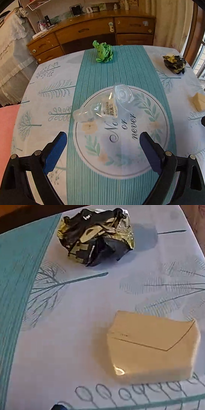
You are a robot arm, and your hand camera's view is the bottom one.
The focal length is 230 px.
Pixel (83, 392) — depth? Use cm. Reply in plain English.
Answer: The range from the camera to pixel (83, 392) is 15.2 cm.
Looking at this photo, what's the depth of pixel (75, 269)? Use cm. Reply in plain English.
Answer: The estimated depth of pixel (75, 269) from the camera is 24.2 cm.
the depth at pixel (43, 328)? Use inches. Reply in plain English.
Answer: From the lens, pixel (43, 328) is about 7.9 in away.
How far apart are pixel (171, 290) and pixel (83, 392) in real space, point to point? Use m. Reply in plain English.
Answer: A string stretched from pixel (171, 290) to pixel (83, 392) would measure 0.110 m.
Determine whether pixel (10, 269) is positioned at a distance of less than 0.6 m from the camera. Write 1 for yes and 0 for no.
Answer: 1
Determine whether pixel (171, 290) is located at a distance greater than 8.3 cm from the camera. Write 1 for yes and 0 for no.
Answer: 1
